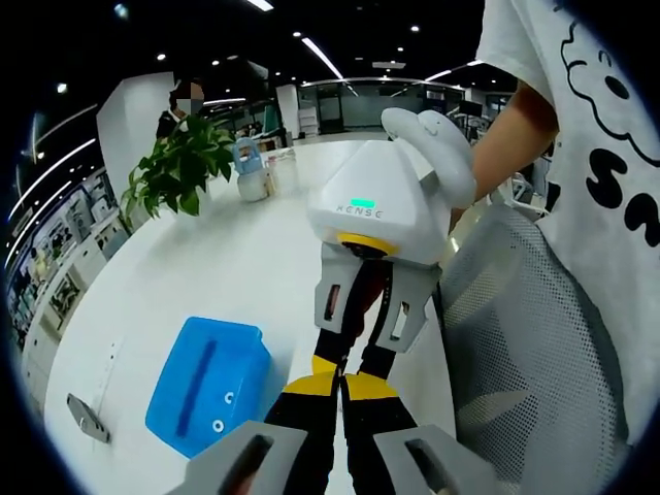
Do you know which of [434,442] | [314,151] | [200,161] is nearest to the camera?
[434,442]

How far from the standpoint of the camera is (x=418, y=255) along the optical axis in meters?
0.09

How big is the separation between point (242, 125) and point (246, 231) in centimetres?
586.5

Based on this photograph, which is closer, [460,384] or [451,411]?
[451,411]

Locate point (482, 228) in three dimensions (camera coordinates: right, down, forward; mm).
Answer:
(180, -49, 234)

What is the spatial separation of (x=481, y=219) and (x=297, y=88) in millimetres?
6462

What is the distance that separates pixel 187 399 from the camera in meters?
0.19

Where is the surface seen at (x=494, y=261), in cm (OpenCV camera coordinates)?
(18.8, -0.6, 22.1)

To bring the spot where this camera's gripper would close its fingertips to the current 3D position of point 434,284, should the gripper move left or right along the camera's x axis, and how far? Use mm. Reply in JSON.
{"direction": "right", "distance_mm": 56}

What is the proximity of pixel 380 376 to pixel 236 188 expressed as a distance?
883mm

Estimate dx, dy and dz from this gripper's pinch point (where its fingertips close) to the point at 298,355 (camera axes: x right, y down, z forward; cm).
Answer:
(-5.7, 5.1, 13.4)

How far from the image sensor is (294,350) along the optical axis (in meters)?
0.26

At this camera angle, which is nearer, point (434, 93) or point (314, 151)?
point (314, 151)

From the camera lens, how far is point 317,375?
10.2 centimetres

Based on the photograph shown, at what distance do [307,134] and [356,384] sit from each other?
21.488 feet

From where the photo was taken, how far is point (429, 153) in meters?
0.07

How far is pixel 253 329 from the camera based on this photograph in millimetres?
222

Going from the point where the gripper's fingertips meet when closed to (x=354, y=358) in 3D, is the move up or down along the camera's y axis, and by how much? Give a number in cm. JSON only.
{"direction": "down", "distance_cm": 5.1}

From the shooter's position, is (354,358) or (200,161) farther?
(200,161)

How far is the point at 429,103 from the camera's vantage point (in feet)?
12.80

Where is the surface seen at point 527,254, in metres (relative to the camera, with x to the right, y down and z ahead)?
(0.203, -0.014, 0.173)

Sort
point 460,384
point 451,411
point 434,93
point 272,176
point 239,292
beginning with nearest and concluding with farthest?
point 451,411
point 460,384
point 239,292
point 272,176
point 434,93

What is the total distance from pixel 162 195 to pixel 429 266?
0.62 meters

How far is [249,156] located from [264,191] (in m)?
0.12

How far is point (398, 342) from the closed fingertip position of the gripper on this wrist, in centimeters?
4.2

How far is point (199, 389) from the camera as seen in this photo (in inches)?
8.05

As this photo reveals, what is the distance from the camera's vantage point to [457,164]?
0.232ft
